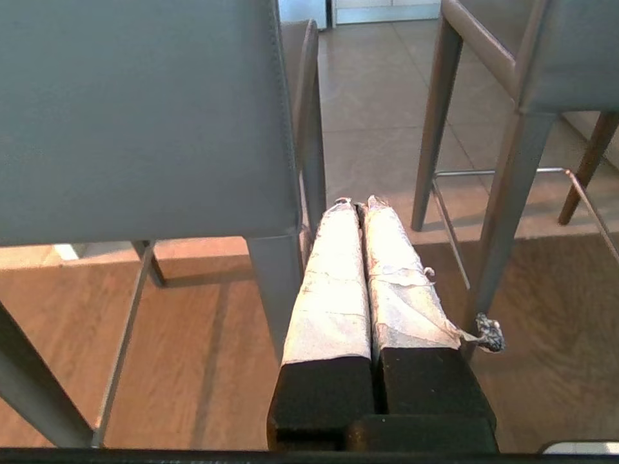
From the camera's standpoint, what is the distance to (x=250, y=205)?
0.30 meters

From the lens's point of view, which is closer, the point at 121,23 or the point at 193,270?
the point at 121,23

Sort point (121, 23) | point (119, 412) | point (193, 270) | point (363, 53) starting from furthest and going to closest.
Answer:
point (363, 53) → point (193, 270) → point (119, 412) → point (121, 23)

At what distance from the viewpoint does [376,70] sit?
1.80m

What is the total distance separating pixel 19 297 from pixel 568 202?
134.0cm

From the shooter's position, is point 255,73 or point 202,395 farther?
point 202,395

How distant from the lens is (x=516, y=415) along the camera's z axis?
0.72m

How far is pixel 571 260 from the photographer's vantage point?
963 mm

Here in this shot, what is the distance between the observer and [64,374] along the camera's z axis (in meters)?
0.83

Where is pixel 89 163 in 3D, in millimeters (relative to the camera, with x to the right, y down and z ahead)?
(-141, -44, 273)

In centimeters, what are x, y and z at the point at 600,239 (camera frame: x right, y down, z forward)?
(72.2, 1.8, 100.3)

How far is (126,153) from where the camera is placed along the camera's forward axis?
0.877 feet

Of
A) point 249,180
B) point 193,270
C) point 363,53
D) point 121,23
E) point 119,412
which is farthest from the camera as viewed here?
point 363,53

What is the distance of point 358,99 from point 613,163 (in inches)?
34.58

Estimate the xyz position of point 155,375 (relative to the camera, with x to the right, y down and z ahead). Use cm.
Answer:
(-30.1, 28.1, 81.8)

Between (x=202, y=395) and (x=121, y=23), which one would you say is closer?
(x=121, y=23)

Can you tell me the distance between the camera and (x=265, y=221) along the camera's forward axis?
0.31 metres

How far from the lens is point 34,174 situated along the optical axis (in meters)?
0.28

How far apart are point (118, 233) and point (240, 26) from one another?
0.18 metres

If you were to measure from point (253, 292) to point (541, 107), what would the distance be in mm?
694

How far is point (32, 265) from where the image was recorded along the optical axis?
106.2 cm

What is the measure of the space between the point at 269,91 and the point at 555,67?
1.130ft

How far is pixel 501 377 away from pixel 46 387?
2.417 ft
